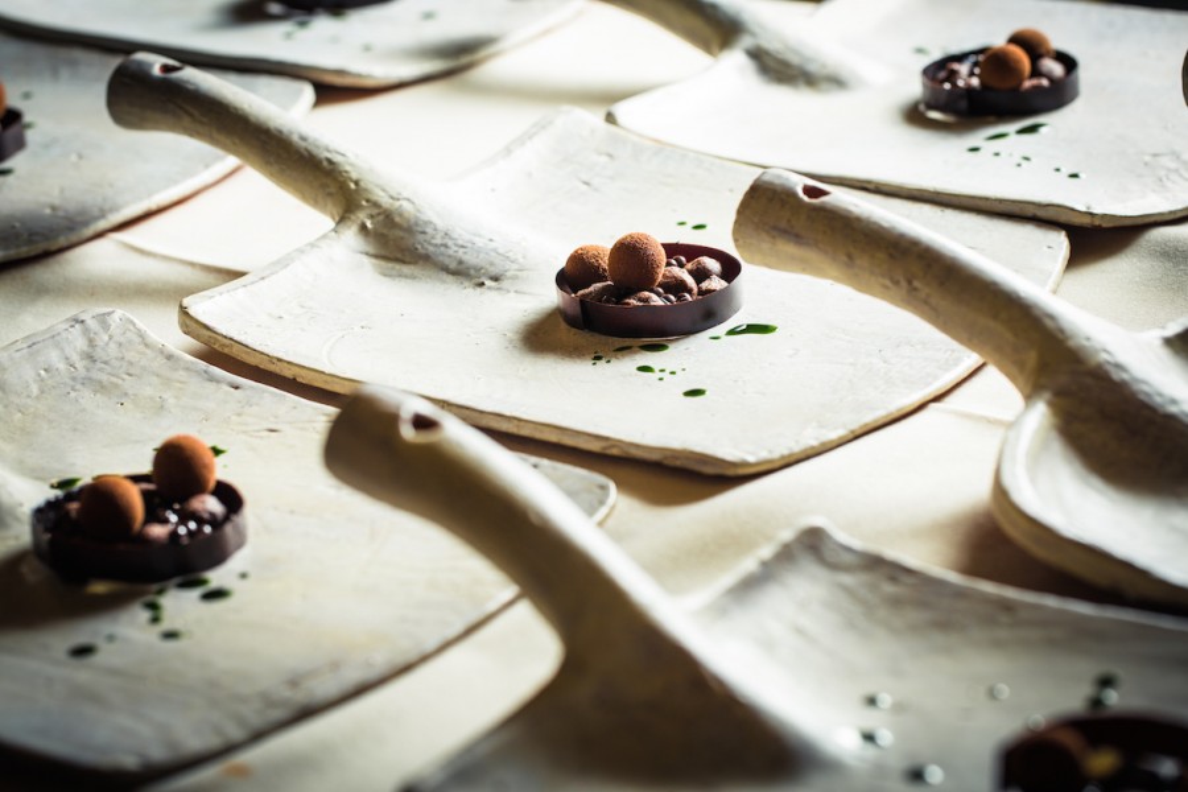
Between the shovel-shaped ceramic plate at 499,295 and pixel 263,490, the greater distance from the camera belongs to the shovel-shaped ceramic plate at 499,295.
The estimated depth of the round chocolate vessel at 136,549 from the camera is 0.643 metres.
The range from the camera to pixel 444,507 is 0.594 metres.
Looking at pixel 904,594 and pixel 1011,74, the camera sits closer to pixel 904,594.
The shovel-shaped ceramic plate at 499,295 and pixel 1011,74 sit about 0.238 metres from each other.
